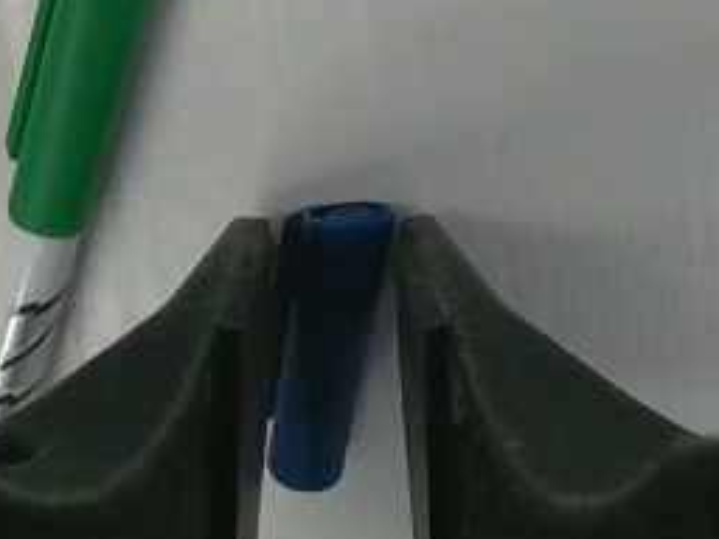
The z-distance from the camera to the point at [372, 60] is 14 cm.
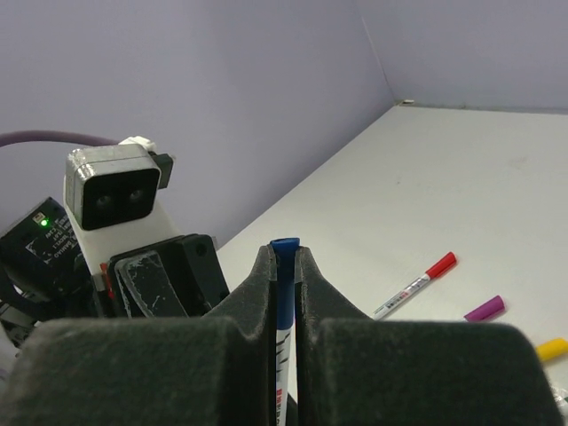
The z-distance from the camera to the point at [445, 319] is 36 cm.
